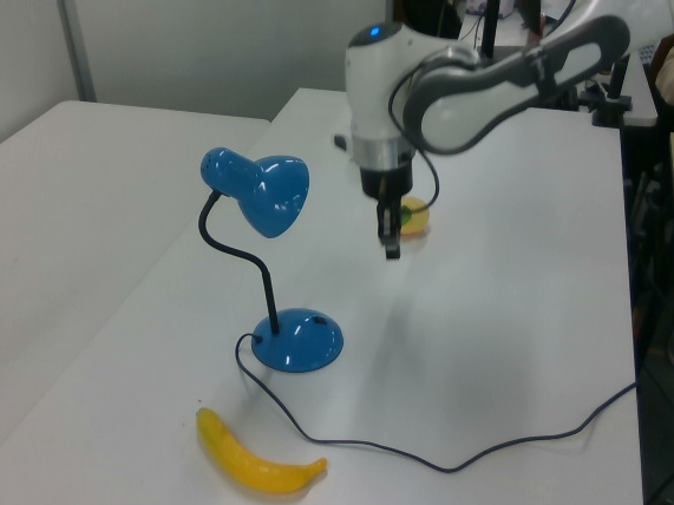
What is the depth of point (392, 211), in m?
1.03
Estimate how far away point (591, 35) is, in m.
0.78
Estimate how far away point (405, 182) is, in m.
1.01
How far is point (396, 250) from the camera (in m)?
1.10
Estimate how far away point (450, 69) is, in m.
0.85
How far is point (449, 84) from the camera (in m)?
0.82
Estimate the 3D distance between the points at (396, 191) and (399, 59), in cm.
18.9
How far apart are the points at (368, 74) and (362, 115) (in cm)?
5.9
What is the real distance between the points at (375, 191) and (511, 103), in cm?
24.6
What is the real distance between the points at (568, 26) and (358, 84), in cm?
25.4
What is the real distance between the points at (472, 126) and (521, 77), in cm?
7.4
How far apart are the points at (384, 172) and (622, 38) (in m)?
0.35
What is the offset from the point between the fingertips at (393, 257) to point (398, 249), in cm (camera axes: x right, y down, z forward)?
0.5, -1.2, -2.0
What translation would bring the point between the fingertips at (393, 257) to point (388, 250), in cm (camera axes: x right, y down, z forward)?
-1.0, -1.0, -2.4
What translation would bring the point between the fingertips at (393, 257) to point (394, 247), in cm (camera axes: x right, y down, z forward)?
-0.2, -1.5, -3.0
